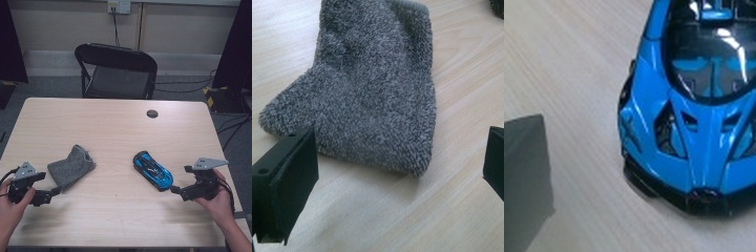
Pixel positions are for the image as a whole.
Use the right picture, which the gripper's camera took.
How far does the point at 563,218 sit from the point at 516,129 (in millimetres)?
78

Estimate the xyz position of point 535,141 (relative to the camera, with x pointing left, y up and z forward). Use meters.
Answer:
(0.018, -0.003, 0.088)

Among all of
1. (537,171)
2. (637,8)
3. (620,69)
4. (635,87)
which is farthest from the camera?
(637,8)

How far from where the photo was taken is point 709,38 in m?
0.150

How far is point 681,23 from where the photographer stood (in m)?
0.158

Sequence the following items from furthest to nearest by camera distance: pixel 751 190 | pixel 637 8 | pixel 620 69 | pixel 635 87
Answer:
pixel 637 8, pixel 620 69, pixel 635 87, pixel 751 190

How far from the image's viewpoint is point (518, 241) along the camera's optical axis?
8.3cm

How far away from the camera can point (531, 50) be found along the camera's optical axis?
21.3 cm

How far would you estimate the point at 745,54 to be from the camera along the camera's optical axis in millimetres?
143

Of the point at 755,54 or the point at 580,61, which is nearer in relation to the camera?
the point at 755,54

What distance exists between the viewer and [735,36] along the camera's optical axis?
0.483 feet

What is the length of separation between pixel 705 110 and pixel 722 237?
0.043m

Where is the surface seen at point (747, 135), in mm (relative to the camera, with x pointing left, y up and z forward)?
(-38, -3, 131)

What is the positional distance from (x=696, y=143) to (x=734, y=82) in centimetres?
2.5

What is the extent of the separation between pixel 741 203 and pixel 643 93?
5.1 centimetres

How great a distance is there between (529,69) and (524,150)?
0.128 metres

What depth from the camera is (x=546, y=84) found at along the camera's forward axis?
19.8 centimetres

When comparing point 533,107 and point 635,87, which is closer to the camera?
point 635,87

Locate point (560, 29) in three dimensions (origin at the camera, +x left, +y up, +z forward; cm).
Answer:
(3.4, 4.9, 21.6)

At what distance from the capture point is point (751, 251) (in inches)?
5.18

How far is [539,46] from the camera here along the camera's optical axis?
21.3cm
